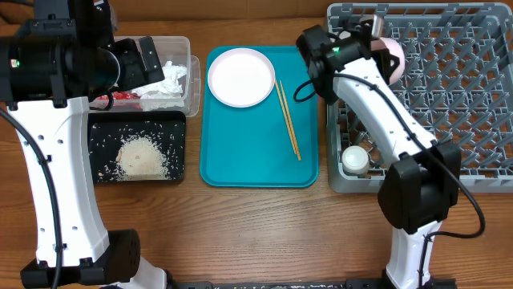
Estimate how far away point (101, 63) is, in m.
0.454
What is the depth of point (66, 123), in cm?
36.4
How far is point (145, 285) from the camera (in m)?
0.590
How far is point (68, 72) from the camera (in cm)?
36.2
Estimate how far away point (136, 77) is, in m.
0.526
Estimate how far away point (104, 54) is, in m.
0.474
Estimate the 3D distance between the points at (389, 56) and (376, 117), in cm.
21.6
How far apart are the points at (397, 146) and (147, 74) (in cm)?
37.0
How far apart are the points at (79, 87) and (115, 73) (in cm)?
11.8
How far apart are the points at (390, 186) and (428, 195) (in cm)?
5.8
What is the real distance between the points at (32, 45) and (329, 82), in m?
0.420
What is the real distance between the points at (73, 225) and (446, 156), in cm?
45.0
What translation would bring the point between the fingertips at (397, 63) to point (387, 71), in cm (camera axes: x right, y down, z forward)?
-2.7, 2.1, -1.6
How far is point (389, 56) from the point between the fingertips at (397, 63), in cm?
9.2
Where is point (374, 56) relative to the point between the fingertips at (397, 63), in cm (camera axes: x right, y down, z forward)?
-7.3, 0.5, -7.8
